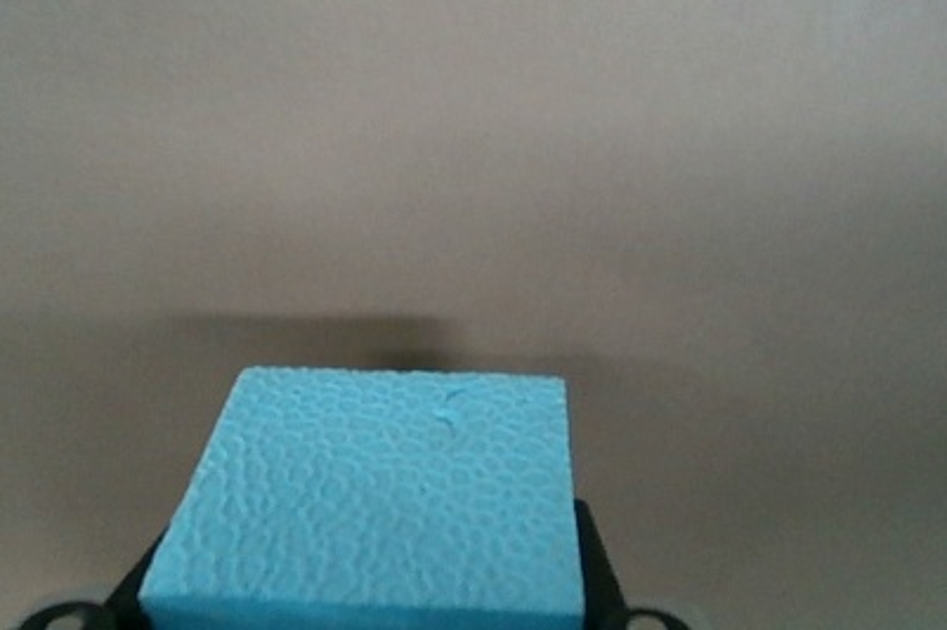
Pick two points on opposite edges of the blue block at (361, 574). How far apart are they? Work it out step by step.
Real size ≈ 5.7 cm
Edge pixels: (147, 574), (579, 574)
Size in pixels = 579 - 147 = 432 px
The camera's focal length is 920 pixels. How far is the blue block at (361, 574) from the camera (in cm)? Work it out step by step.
Distance from the camera = focal length * real size / size in pixels = 920 * 5.7 / 432 = 12.1 cm
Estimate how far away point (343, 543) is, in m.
0.125
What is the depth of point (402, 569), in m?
0.121
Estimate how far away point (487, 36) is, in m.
0.182
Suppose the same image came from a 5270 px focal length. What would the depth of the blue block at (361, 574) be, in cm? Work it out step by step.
Distance from the camera = focal length * real size / size in pixels = 5270 * 5.7 / 432 = 69.5 cm
